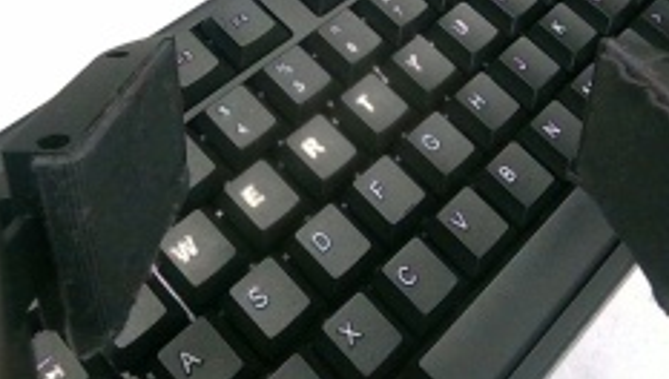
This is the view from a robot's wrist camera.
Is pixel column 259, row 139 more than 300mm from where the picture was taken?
no
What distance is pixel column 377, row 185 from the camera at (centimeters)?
~15.0cm
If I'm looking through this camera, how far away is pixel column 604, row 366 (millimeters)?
~159mm
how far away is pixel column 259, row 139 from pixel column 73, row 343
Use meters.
~0.075m
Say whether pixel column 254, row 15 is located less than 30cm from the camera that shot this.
yes
